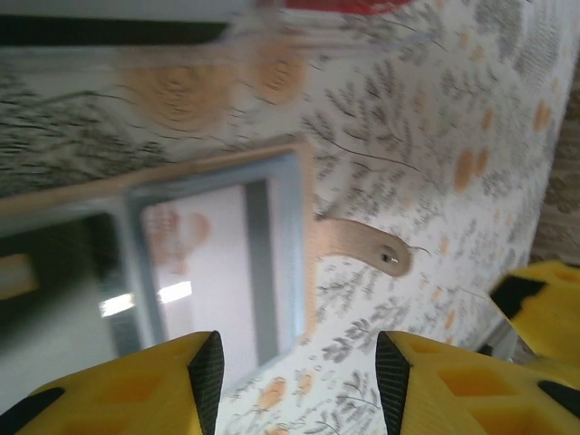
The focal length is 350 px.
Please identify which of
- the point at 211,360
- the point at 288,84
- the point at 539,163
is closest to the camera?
the point at 211,360

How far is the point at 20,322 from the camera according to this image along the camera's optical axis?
3.64 inches

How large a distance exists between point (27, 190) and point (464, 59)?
27.5 cm

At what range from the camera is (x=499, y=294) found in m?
0.154

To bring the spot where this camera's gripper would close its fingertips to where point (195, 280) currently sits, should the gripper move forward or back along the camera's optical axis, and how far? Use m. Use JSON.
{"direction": "forward", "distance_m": 0.034}

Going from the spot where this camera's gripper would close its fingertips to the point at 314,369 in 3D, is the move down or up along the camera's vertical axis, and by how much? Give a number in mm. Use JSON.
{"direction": "down", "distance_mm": 56}

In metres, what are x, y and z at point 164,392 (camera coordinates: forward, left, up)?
(0.063, 0.023, -0.031)

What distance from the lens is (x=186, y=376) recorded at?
0.224 feet

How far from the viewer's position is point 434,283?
31.4 cm

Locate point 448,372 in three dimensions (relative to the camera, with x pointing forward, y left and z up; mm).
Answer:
(70, -31, -31)

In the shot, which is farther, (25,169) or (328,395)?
(328,395)

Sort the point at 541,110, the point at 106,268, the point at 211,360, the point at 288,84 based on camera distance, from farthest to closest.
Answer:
1. the point at 541,110
2. the point at 288,84
3. the point at 106,268
4. the point at 211,360

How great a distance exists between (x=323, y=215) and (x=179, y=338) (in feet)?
0.368

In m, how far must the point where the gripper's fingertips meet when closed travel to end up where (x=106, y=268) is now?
0.062

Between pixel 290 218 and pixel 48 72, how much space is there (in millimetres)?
98

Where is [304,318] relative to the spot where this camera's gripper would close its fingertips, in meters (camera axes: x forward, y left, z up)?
(0.088, -0.004, -0.017)

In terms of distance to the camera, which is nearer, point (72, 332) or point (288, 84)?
point (72, 332)

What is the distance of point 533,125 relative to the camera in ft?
1.378

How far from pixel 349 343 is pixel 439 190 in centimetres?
13.6

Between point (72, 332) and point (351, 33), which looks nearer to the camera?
point (72, 332)

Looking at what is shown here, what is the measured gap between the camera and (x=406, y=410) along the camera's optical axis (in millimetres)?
71

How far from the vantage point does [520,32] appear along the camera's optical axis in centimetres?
32.0

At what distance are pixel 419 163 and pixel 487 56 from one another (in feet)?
0.399

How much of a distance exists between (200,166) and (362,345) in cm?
18.0

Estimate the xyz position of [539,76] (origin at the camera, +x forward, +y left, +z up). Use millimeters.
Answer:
(392, -276, 159)

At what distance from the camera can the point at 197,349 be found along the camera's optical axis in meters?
0.079

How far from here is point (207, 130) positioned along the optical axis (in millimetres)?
127
